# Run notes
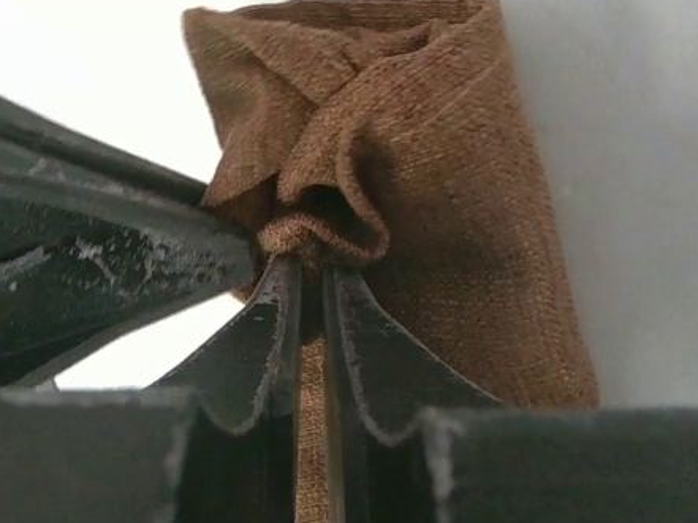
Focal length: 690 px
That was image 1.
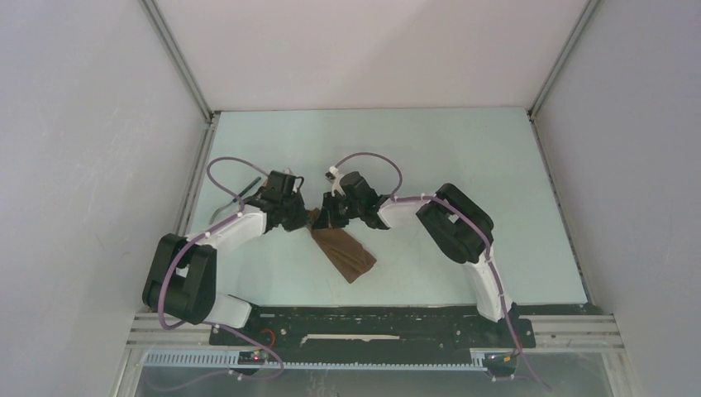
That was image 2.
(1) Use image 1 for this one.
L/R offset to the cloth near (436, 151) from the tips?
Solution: My estimate is 0.021m right.
